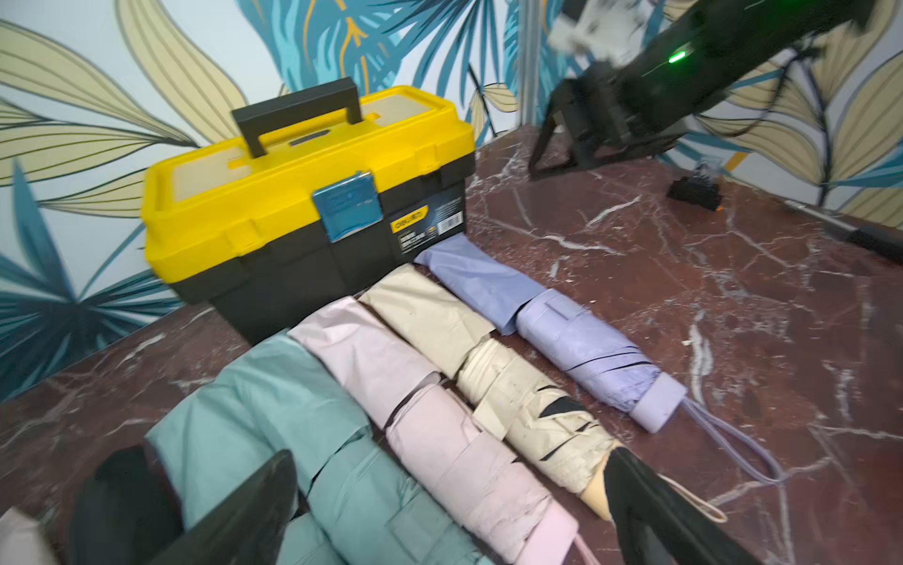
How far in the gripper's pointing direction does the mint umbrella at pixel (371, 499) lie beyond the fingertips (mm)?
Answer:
That'd be 79mm.
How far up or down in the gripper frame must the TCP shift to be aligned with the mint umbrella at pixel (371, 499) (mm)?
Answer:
The gripper should go 154mm down.
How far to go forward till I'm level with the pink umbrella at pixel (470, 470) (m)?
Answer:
Something like 0.094m.
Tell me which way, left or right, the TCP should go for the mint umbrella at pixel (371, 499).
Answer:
Left for the mint umbrella at pixel (371, 499).
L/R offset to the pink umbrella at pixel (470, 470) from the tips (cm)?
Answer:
Something like 1.5cm to the right.
